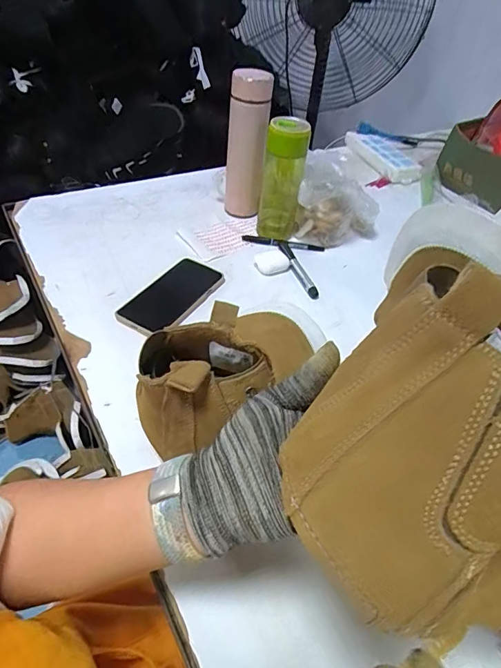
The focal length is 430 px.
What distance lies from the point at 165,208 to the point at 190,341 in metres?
0.54

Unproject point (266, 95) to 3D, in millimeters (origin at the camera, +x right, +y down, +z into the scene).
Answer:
(26, -377, 673)

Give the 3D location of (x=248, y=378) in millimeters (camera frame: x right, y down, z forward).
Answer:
(-1, 33, 315)

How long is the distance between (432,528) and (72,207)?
0.79m

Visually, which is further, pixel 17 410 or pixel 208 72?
pixel 208 72

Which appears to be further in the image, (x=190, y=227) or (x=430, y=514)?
(x=190, y=227)

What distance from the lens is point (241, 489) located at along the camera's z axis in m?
0.25

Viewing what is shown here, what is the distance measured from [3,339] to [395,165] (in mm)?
1138

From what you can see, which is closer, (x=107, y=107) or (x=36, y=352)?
(x=36, y=352)

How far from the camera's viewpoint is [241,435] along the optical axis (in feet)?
0.88

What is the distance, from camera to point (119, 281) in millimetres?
633

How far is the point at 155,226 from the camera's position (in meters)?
0.76

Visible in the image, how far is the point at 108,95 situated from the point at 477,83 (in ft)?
4.13

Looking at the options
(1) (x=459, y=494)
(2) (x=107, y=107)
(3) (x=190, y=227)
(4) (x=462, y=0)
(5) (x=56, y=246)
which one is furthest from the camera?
(2) (x=107, y=107)

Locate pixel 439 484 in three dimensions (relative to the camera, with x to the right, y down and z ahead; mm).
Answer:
(78, 62, 176)

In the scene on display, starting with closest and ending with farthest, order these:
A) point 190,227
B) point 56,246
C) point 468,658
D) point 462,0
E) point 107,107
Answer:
point 468,658 < point 56,246 < point 190,227 < point 462,0 < point 107,107

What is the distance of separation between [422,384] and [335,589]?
0.27 meters

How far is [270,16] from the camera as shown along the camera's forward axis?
4.086ft

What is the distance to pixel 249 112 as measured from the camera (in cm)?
68.7

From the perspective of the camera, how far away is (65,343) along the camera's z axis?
54.3 cm

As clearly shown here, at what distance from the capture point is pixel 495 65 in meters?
1.23

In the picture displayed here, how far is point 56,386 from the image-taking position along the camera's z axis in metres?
1.30

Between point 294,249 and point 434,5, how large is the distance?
0.94m
